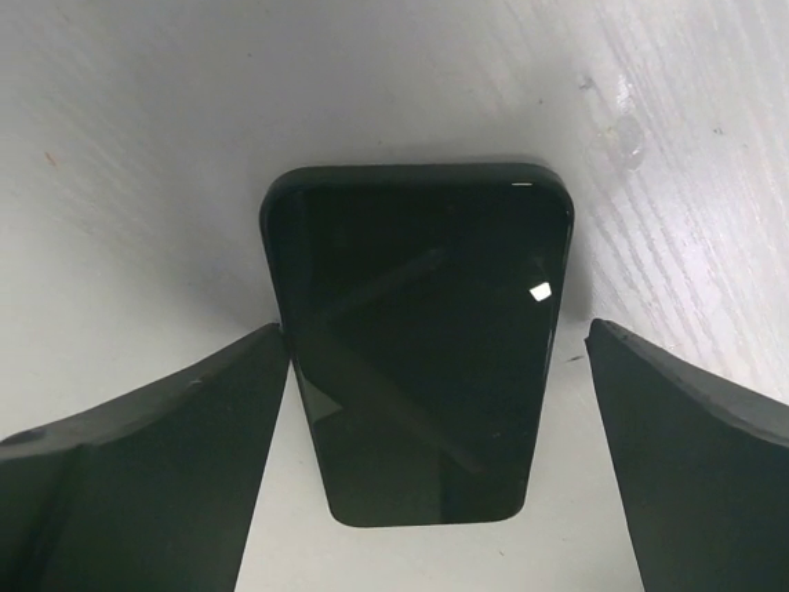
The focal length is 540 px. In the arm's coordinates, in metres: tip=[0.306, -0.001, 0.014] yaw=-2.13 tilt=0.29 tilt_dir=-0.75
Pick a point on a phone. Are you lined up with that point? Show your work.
Phone: pixel (418, 275)
Going straight down, the gripper lands at: (437, 331)
Gap right in the image: about -0.005 m
Gap up in the image: about 0.023 m
Image right, in the arm's axes = (cos(yaw), sin(yaw)) = (cos(-2.13), sin(-2.13)) = (-0.531, -0.848)
Image up, in the arm's axes = (-sin(yaw), cos(yaw)) = (0.848, -0.531)
Move = gap right * image right + gap up * image up = -0.005 * (-0.531, -0.848) + 0.023 * (0.848, -0.531) = (0.022, -0.008) m
Goal = tip + move = (0.306, -0.001) + (0.022, -0.008) = (0.328, -0.009) m
Length of the move = sqrt(0.022^2 + (-0.008)^2) = 0.023 m
Lined up (within 0.02 m)? 0.023 >= 0.02, so no
